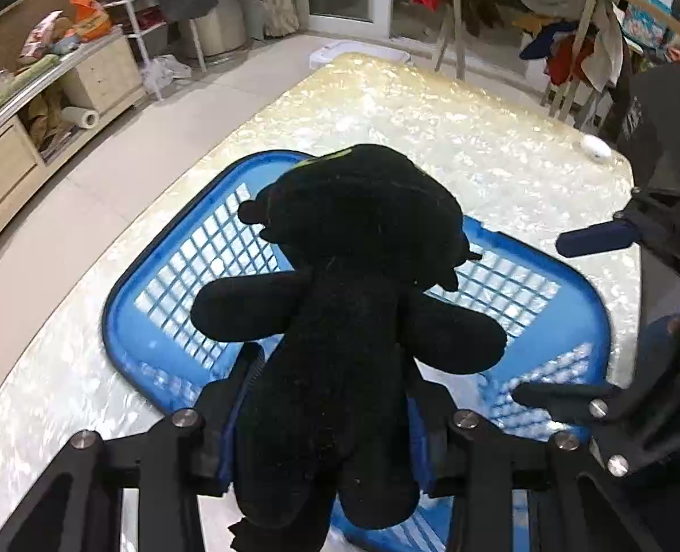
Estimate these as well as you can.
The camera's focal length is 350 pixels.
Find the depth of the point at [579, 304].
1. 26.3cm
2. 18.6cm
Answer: 2
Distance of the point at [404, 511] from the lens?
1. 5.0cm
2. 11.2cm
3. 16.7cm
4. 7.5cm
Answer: 4
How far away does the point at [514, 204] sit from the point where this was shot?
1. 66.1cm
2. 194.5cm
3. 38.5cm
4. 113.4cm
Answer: 3
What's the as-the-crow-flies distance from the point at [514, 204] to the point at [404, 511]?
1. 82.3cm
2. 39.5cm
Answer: 2
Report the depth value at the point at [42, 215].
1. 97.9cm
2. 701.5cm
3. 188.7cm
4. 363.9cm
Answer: 1
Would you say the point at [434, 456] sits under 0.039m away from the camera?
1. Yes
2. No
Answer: 2
